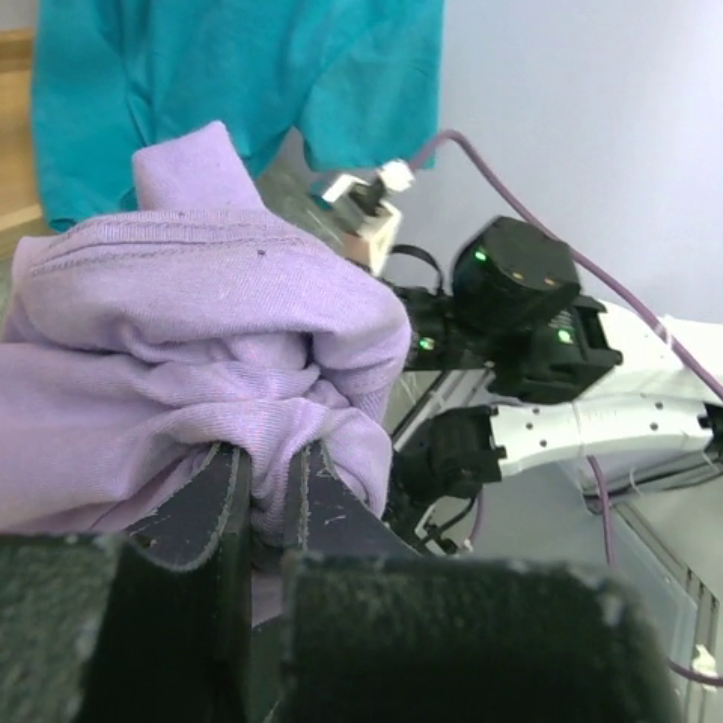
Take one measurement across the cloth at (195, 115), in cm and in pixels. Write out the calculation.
Physical size ≈ 40.0 cm
Edges: (32, 115), (436, 115)
Apparent size = 436 - 32 = 404 px
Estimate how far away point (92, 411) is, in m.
0.134
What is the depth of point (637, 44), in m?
0.605
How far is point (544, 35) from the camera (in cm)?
65.3
